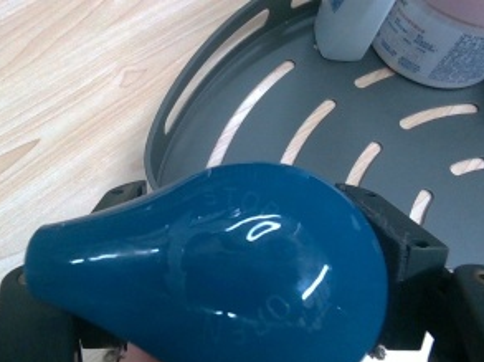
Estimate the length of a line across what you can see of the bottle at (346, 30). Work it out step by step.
Physical size ~ 3.9 cm
Edge pixels: (316, 30), (377, 30)
Apparent size = 377 - 316 = 61 px
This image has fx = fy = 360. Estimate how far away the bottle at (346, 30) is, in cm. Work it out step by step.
Depth = focal length * physical size / apparent size = 360 * 3.9 / 61 = 23.0 cm
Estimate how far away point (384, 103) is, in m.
0.235
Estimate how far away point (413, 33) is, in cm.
21.5
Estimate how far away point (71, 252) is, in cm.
6.7
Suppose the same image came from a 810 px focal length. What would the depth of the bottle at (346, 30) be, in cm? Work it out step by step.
Depth = focal length * physical size / apparent size = 810 * 3.9 / 61 = 51.8 cm
